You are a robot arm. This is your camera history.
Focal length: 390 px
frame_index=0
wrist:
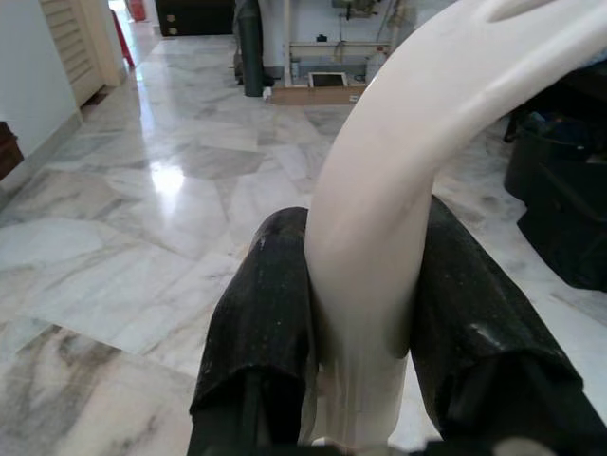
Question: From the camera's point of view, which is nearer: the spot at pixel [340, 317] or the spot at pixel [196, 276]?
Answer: The spot at pixel [340, 317] is nearer.

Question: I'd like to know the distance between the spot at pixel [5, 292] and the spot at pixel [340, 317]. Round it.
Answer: I'd say 142 centimeters.

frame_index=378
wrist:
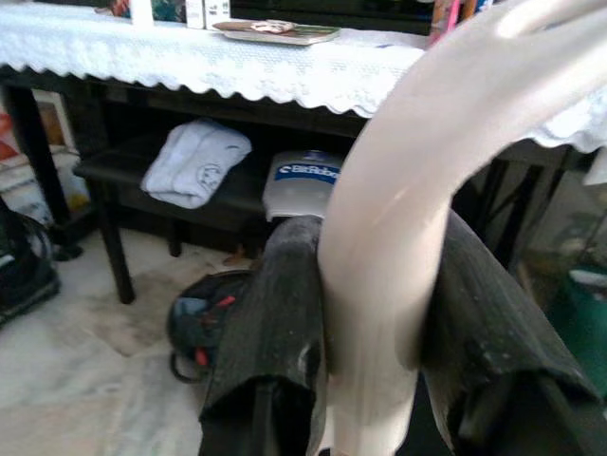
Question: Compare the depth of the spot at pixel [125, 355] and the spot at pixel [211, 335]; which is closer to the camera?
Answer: Closer: the spot at pixel [211, 335]

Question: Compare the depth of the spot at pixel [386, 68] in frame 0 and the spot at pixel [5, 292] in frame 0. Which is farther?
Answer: My answer is the spot at pixel [5, 292] in frame 0.

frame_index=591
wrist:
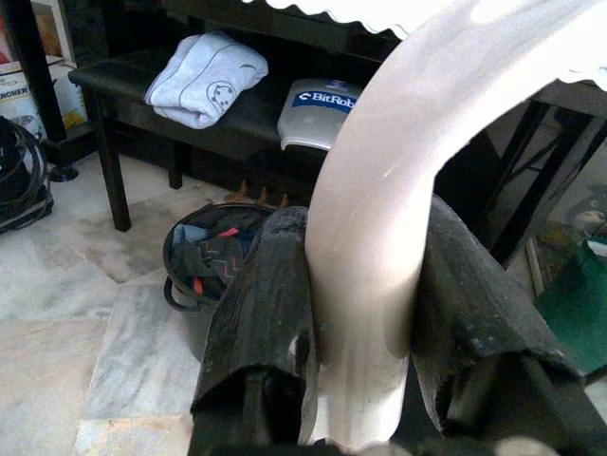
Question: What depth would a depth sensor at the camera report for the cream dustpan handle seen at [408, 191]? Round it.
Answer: 6 centimeters.

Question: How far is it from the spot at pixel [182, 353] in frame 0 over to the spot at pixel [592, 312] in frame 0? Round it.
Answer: Somewhere around 109 centimeters.

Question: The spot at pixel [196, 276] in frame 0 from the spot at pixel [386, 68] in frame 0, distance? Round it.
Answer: Best guess: 117 centimeters.

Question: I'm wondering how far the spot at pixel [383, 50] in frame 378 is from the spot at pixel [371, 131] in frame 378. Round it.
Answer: I get 73 centimeters.

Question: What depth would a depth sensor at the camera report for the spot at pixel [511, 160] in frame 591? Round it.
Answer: Somewhere near 99 centimeters.

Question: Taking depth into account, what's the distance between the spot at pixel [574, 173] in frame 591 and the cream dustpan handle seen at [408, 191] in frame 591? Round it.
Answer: That's roughly 94 centimeters.

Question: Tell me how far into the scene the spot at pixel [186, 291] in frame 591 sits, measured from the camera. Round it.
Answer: It's roughly 67 centimeters from the lens.

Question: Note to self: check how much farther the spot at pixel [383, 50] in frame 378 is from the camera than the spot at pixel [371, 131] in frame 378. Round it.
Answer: Just about 65 centimeters.

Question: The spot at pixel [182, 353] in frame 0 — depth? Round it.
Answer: It's 95 centimeters away.

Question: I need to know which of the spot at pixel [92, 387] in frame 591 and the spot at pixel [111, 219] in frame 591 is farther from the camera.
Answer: The spot at pixel [111, 219] in frame 591 is the farther one.

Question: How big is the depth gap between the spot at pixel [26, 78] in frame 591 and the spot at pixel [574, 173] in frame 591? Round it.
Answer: By about 29 centimeters.

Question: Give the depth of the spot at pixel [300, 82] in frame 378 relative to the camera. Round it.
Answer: Roughly 73 centimeters.

